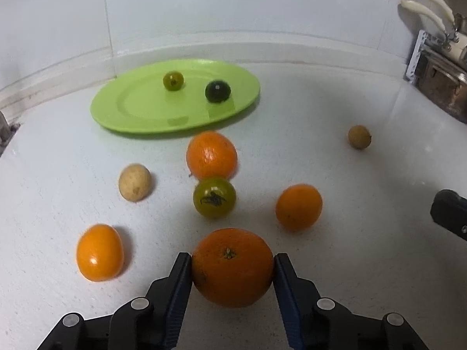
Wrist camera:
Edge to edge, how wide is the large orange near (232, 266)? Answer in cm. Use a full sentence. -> The large orange near (232, 266) is roughly 3.6 centimeters across.
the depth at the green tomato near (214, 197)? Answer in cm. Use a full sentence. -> The depth of the green tomato near (214, 197) is 15.4 centimeters.
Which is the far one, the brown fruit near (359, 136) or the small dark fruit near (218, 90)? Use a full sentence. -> Looking at the brown fruit near (359, 136) and the small dark fruit near (218, 90), the one further back is the small dark fruit.
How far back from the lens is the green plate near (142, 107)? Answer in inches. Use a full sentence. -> Measured from the camera, the green plate near (142, 107) is 10.4 inches away.
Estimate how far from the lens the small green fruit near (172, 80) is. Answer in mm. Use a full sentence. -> From where the picture was taken, the small green fruit near (172, 80) is about 280 millimeters away.
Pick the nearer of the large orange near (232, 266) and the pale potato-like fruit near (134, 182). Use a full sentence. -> The nearer to the camera, of the large orange near (232, 266) and the pale potato-like fruit near (134, 182), is the large orange.
